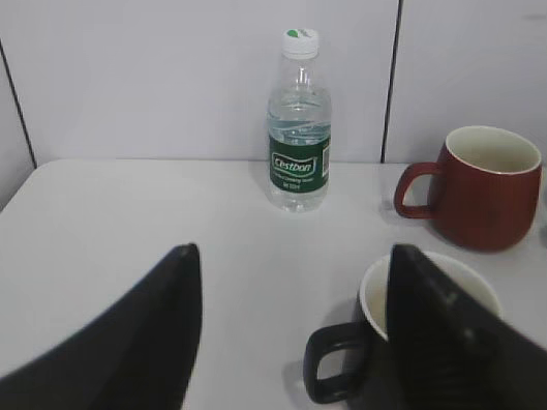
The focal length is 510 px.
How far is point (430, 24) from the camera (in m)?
0.495
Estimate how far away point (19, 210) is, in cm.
50.4
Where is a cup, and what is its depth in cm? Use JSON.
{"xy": [486, 171], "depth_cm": 41.2}
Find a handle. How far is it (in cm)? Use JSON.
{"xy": [418, 169], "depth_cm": 44.8}
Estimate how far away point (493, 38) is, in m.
0.502
